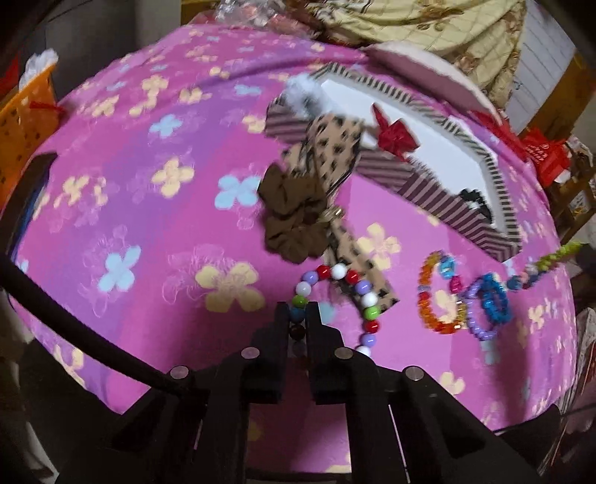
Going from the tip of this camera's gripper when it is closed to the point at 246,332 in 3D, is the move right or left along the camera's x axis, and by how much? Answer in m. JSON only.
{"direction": "left", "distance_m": 0.031}

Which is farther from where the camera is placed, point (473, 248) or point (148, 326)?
point (473, 248)

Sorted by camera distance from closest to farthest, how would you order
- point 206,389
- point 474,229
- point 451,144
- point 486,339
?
point 206,389, point 486,339, point 474,229, point 451,144

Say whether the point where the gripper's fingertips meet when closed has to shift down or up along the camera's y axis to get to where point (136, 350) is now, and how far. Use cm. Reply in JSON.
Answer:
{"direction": "down", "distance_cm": 2.8}

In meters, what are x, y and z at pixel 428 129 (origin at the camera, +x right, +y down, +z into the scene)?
(0.222, -0.206, 0.306)

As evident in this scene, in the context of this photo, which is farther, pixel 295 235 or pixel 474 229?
pixel 474 229

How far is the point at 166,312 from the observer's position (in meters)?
0.12

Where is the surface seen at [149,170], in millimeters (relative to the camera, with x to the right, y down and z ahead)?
(-133, -72, 165)

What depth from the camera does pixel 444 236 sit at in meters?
0.20

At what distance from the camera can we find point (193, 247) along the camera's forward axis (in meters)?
0.14

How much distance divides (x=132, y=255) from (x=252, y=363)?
0.402 ft

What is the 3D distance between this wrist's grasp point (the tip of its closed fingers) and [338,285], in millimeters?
36

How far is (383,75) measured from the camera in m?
0.42

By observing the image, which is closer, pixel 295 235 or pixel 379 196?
pixel 295 235

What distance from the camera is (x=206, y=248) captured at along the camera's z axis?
0.484 ft

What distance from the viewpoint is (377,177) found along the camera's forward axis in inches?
7.99

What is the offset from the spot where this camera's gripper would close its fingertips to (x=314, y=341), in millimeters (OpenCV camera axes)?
(6, 1, -45)

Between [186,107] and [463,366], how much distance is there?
15.77 inches

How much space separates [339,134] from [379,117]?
0.13m

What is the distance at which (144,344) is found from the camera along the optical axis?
110 mm

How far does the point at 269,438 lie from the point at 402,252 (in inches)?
6.80

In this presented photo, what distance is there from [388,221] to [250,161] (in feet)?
0.44

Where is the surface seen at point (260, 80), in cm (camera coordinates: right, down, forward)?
(-5.8, -25.3, 27.1)

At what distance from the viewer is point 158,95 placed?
0.688 ft

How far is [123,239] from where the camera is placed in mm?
135

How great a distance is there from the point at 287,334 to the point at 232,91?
0.30 meters

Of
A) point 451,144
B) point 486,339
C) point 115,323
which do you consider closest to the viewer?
point 115,323
